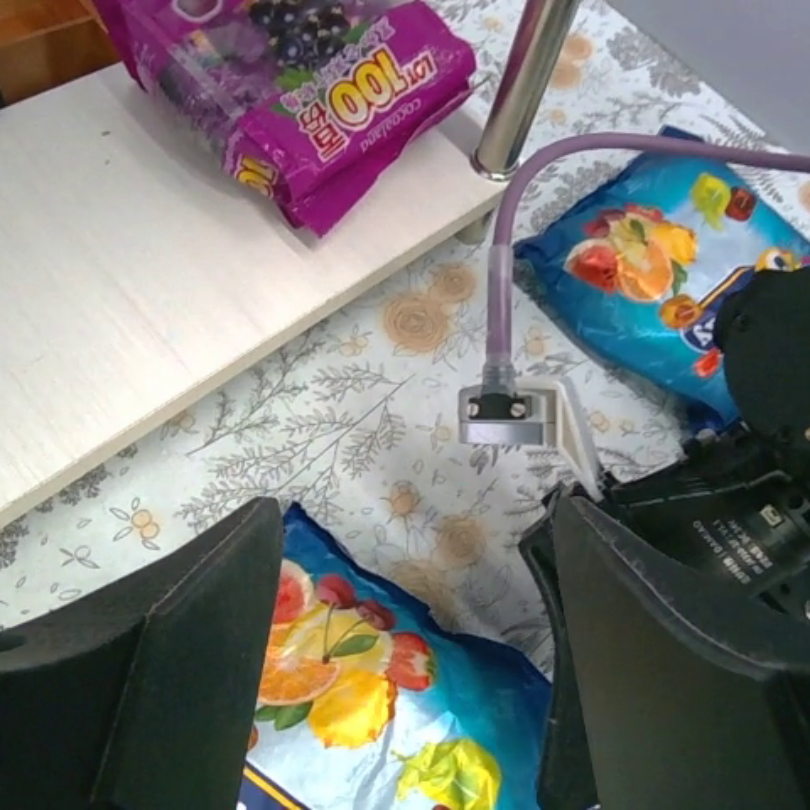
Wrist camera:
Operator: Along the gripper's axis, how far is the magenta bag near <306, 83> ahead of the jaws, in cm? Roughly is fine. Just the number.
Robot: 28
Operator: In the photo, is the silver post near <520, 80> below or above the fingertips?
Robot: Above
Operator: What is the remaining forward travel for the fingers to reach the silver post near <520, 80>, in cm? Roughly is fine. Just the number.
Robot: 29
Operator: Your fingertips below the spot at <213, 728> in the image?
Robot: No
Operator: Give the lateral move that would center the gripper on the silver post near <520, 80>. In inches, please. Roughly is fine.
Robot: right: 2
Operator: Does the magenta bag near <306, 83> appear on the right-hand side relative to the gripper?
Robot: No
